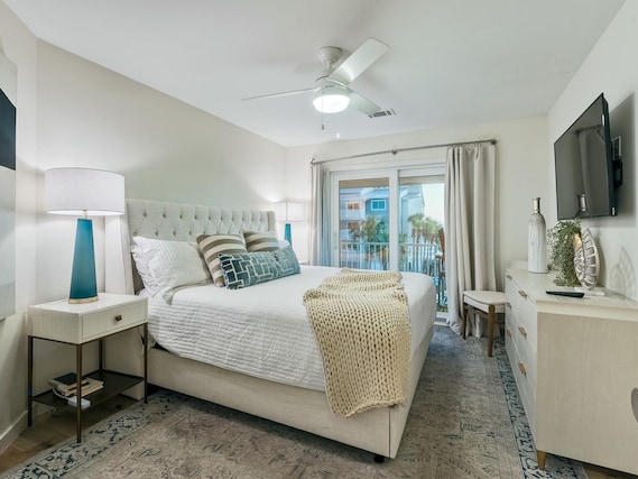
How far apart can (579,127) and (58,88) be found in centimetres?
345

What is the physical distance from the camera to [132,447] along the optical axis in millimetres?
1801

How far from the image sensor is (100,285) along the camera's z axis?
2.52 metres

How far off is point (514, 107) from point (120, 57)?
361cm

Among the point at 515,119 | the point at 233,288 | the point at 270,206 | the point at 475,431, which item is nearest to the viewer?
the point at 475,431

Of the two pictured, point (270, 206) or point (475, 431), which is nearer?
point (475, 431)

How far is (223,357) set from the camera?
2.00 m

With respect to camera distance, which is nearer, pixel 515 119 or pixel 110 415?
pixel 110 415

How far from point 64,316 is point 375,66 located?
269cm

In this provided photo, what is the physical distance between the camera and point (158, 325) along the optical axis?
2.24 metres

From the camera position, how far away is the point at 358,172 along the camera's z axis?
15.9 feet

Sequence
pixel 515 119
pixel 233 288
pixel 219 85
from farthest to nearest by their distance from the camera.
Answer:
pixel 515 119 > pixel 219 85 > pixel 233 288

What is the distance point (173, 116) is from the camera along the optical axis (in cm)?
316

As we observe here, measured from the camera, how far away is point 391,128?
13.9 ft

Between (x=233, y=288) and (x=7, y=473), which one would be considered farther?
(x=233, y=288)

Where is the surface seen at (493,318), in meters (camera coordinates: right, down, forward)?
(1.67, 0.75, 3.33)

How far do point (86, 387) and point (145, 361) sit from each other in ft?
1.14

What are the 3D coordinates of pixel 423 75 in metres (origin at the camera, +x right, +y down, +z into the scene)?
(0.84, -1.33, 2.79)

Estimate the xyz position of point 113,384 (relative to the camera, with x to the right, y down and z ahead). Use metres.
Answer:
(-1.37, 0.96, 2.19)

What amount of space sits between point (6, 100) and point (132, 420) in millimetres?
1967

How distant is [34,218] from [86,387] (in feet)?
3.64

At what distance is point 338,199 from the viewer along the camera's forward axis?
507 cm

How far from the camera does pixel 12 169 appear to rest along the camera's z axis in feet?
5.91
